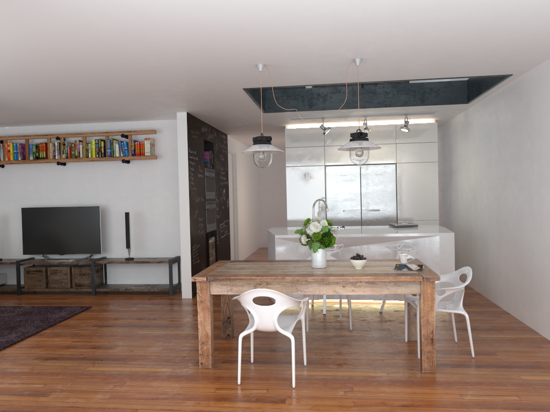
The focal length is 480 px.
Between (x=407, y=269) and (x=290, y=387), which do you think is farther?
(x=407, y=269)

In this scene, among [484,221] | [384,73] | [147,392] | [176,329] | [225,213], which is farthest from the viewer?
[225,213]

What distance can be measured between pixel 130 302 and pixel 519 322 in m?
4.63

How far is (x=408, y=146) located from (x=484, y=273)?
237cm

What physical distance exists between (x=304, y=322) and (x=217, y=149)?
190 inches

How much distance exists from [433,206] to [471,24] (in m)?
4.54

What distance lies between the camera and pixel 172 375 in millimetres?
3652

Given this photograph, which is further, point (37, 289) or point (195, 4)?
point (37, 289)

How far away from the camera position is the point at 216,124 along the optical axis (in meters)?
7.49

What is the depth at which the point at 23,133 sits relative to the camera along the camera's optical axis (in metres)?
7.24

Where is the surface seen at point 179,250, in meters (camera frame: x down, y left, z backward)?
(0.66, 1.40, -6.99)

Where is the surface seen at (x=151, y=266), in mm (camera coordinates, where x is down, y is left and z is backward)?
(902, 1832, -7050)

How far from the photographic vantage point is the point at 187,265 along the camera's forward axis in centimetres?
643

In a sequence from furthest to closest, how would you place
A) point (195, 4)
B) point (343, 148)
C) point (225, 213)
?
point (225, 213), point (343, 148), point (195, 4)

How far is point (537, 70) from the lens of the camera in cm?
441

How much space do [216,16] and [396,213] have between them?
17.4 ft

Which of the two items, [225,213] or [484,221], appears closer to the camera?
[484,221]

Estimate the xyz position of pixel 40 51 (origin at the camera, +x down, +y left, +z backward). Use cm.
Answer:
(-118, 178, -362)

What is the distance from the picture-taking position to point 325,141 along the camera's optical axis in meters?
7.66

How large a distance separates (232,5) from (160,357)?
288cm

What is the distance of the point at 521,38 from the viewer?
11.8 feet

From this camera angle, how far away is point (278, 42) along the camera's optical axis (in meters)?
3.55

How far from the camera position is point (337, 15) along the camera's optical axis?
10.0ft
